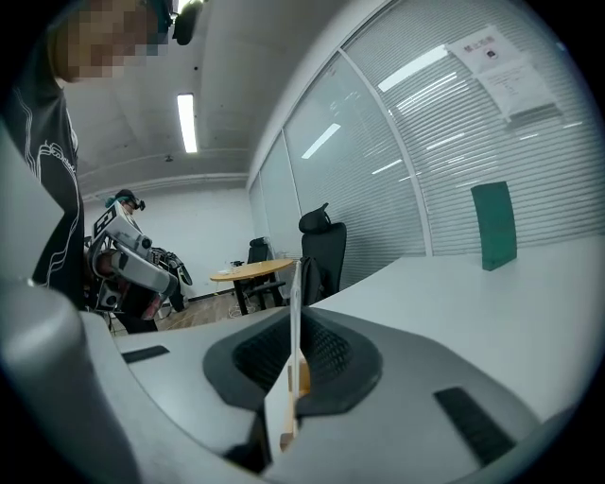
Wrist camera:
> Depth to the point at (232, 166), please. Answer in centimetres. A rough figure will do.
324 cm
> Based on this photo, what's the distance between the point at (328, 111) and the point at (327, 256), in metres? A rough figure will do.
1.15 m
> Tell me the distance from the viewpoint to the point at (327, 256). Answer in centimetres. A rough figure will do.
87 cm
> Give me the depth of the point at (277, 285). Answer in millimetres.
1069 mm
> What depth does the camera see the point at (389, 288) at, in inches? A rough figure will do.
16 in
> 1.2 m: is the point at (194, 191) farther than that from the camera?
Yes
